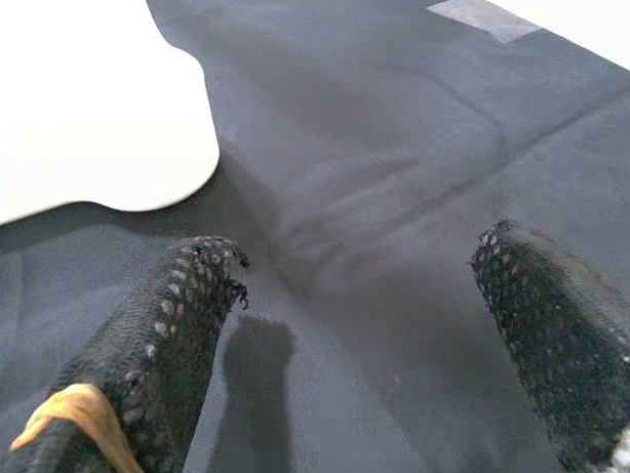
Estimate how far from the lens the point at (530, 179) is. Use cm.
18.0 cm.

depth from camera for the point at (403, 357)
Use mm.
Somewhere near 128 mm.

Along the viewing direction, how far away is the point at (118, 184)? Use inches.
It's 6.3 in away.

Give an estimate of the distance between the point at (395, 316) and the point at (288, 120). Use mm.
Straight line: 114 mm.

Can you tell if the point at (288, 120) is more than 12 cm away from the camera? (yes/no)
yes

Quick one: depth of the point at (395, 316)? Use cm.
13.8 cm or so.

